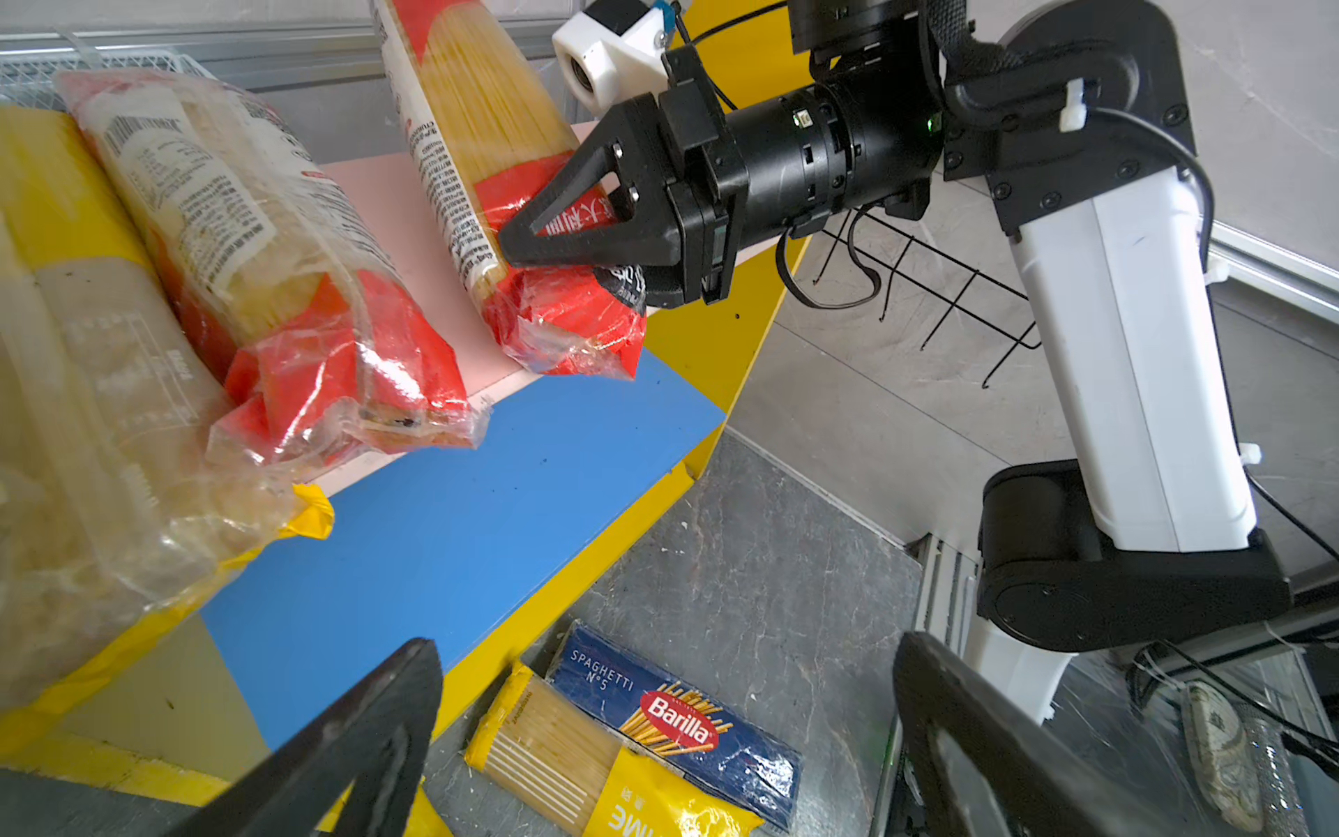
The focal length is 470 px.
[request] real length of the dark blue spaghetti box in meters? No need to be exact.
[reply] A ruler laid along the dark blue spaghetti box would read about 0.26 meters.
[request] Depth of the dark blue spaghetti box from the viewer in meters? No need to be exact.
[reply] Relative to the camera, the dark blue spaghetti box sits at a depth of 0.45 meters.
